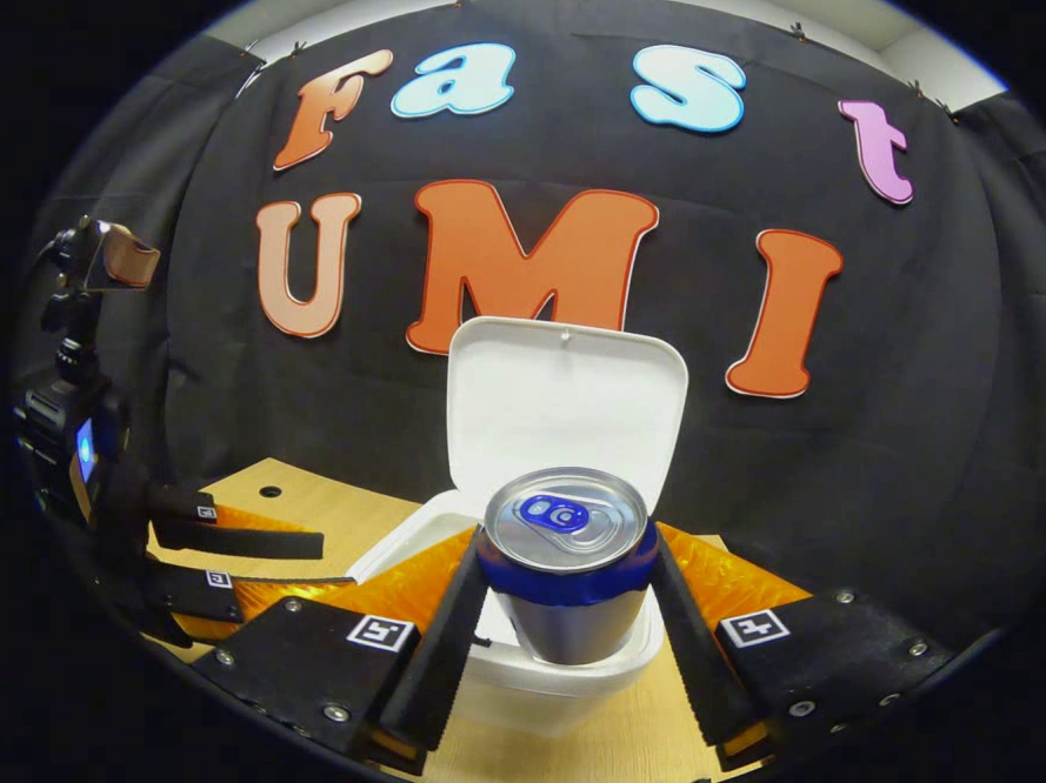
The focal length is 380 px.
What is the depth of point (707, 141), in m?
0.406
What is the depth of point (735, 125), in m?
0.387
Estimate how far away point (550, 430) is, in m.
0.291
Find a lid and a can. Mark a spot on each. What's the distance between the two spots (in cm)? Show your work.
Lid: pixel (566, 390), depth ≈ 28.1 cm
Can: pixel (566, 543), depth ≈ 11.0 cm
Difference across the image ≈ 4.6 cm
Depth difference = 28.1 − 11.0 = 17.1 cm
Distance = √(difference across the image² + depth difference²) = √(4.6² + 17.1²) = 17.7 cm
